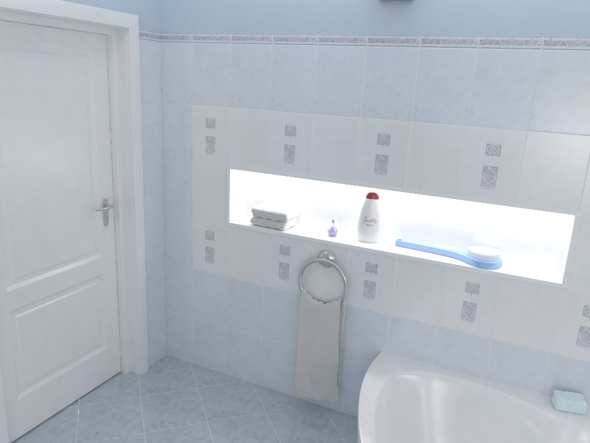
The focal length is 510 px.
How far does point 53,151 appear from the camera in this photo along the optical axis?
2.53 metres

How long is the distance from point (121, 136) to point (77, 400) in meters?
1.53

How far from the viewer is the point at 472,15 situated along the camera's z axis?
221 centimetres

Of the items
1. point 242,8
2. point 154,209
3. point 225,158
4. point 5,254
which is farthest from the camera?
point 154,209

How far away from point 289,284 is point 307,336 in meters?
0.31

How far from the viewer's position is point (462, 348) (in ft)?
8.38

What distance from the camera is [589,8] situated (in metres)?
2.03

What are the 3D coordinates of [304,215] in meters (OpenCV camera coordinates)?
(0.06, -0.04, 2.99)

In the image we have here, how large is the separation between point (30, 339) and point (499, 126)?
8.13 ft

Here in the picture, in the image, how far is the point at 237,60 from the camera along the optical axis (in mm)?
2746

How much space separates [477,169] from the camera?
2.34m

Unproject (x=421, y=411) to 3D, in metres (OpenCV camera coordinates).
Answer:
(0.63, 0.94, 2.54)

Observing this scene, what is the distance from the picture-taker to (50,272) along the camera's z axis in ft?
8.62

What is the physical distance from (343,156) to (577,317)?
1.31 meters

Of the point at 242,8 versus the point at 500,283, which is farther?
the point at 242,8

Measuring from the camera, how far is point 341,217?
289 cm

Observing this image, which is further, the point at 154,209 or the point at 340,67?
the point at 154,209

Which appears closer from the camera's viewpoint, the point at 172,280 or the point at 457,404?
the point at 457,404

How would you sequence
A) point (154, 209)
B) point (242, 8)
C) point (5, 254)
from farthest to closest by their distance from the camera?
point (154, 209) > point (242, 8) > point (5, 254)

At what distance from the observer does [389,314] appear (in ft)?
8.81

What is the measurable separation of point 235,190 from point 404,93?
1129mm

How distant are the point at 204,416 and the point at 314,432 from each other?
62 cm

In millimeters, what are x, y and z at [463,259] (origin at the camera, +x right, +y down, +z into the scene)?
(829, 186, 2512)
